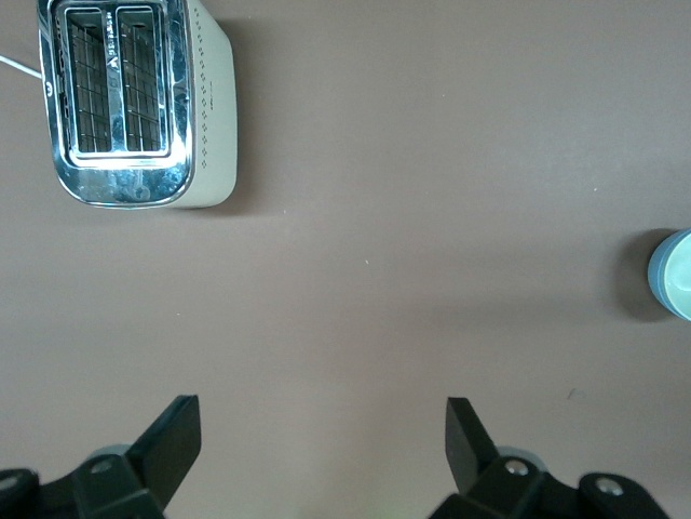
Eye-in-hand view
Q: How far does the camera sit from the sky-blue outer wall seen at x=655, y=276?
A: 564 mm
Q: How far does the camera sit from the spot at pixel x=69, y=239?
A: 627 mm
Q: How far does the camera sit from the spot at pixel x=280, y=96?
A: 588 mm
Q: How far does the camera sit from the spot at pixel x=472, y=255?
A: 610 mm
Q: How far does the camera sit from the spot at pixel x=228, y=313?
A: 634 mm
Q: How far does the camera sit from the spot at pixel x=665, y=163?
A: 582 mm
